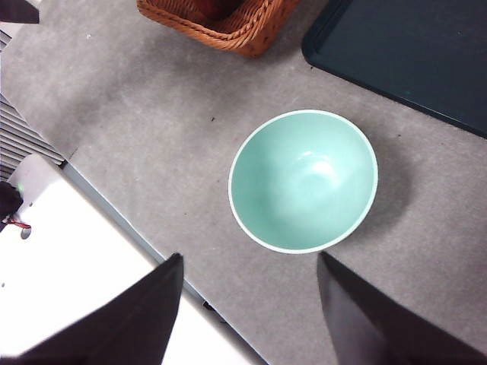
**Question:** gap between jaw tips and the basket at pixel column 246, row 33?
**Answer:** 273 mm

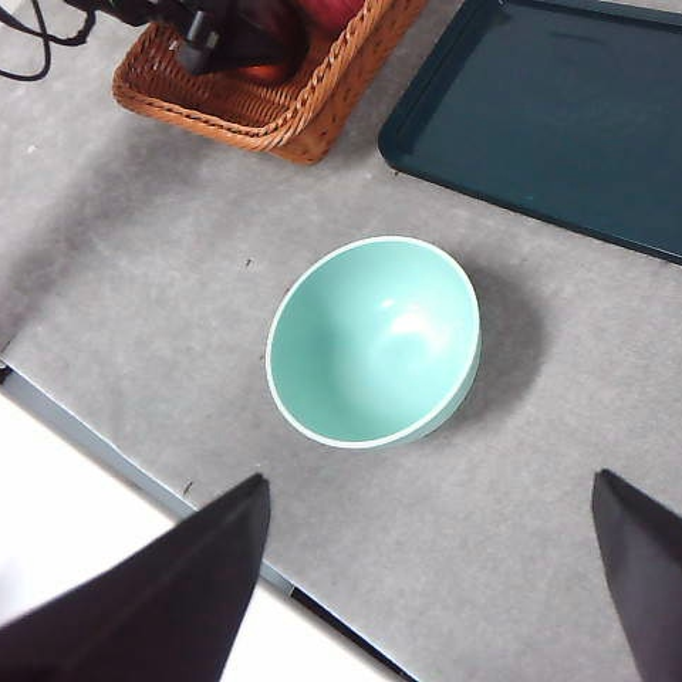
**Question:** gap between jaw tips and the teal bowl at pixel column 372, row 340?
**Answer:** 274 mm

